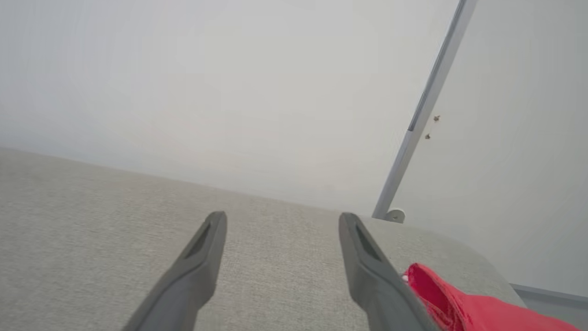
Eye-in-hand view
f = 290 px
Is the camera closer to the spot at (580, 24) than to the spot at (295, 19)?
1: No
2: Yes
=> 1: No
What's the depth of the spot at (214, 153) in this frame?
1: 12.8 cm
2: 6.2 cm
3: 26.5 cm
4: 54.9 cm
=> 4: 54.9 cm
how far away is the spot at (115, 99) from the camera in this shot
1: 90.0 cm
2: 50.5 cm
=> 2: 50.5 cm
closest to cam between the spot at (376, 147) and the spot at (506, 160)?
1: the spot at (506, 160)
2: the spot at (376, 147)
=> 2: the spot at (376, 147)
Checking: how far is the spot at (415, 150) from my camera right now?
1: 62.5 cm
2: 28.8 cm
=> 1: 62.5 cm
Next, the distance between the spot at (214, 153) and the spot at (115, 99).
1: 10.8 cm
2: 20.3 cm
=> 2: 20.3 cm
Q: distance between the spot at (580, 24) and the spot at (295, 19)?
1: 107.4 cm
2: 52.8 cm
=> 2: 52.8 cm
